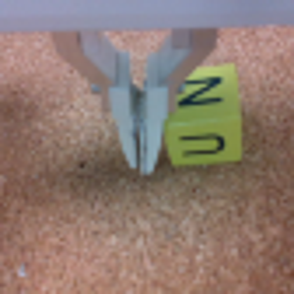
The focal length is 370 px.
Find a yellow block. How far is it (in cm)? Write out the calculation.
Location: (204, 127)
Endpoints: (203, 68), (203, 162)
Apparent span = 162 - 68 = 94 px
Real span: about 4.5 cm
Distance = focal length * real span / apparent span = 370 * 4.5 / 94 = 17.7 cm
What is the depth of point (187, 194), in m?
0.179
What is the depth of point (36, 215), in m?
0.190
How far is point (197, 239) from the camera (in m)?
0.165
